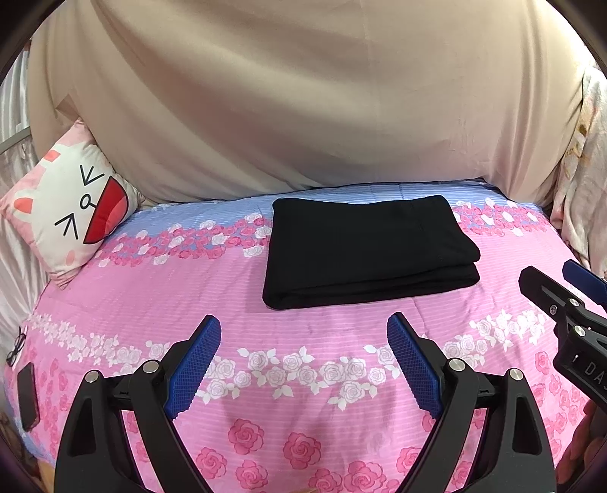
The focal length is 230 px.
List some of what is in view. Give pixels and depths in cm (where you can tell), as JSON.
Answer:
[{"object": "flat dark phone", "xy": [27, 394]}, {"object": "draped beige sheet", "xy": [304, 106], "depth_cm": 34.4}, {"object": "bed", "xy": [114, 303], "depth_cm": 32.5}, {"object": "black pants", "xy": [364, 250], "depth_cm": 32.2}, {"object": "square cartoon-cat pillow", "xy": [72, 205]}]

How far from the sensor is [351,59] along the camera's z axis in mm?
279

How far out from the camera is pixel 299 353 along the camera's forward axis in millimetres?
257

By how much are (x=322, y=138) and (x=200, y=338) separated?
40.5 centimetres

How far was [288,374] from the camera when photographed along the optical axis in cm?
23.7

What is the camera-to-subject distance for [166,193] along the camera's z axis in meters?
0.54

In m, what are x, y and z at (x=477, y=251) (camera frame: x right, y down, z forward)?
(0.259, -0.006, 0.282)

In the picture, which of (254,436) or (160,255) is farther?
(160,255)

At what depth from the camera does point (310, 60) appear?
0.29 m

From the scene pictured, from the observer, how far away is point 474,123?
0.31 metres

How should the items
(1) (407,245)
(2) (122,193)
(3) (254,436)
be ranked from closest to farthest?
(3) (254,436), (1) (407,245), (2) (122,193)

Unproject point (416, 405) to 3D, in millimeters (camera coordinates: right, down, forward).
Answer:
(118, 157, 190)

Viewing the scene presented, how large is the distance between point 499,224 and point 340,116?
0.43 metres

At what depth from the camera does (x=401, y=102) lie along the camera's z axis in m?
0.32

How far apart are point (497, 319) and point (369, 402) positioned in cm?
22.2

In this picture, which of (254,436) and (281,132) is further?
(281,132)

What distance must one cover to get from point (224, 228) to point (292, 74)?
1.094 ft

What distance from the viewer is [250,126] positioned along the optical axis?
0.39m
